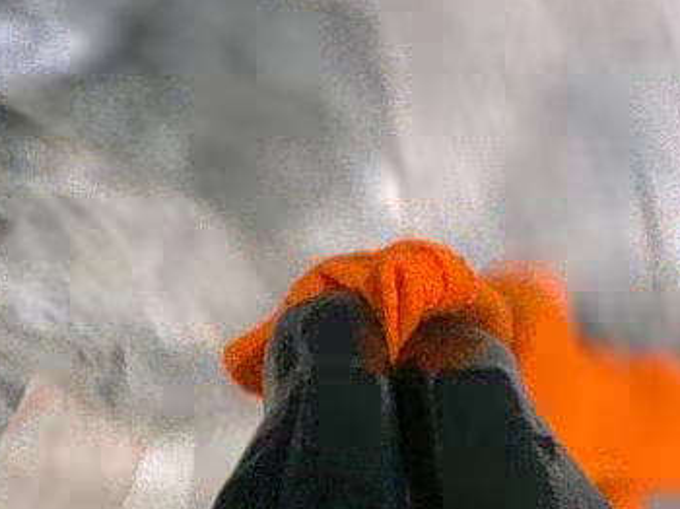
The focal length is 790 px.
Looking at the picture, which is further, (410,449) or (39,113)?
(39,113)

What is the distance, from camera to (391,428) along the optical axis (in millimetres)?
68

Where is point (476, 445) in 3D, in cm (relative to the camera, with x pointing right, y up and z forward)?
(1.1, -1.6, 6.5)

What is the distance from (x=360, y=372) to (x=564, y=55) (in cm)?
87.4

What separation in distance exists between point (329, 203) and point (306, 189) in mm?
34

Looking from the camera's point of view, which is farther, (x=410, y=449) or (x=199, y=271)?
(x=199, y=271)

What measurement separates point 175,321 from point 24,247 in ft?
0.84

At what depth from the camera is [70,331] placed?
3.273 ft

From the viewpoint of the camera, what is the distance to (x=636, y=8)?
873 mm

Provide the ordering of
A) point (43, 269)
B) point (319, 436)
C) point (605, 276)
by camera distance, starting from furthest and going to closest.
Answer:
point (43, 269) → point (605, 276) → point (319, 436)

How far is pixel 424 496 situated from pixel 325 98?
2.968 feet

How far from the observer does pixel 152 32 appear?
1033mm

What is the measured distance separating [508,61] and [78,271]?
0.59m

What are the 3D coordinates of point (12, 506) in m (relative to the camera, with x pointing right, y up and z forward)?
(-0.418, -0.321, 0.981)

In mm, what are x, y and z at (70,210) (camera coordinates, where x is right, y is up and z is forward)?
(-354, 57, 1029)

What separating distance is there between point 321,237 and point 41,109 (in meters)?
0.45

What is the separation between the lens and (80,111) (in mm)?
1049

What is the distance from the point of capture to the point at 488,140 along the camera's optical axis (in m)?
0.89

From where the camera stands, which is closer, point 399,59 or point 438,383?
point 438,383

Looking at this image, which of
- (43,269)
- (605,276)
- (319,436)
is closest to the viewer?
(319,436)

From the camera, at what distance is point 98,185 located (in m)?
1.02

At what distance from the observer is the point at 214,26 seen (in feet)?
3.29

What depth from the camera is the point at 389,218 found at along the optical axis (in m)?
0.90
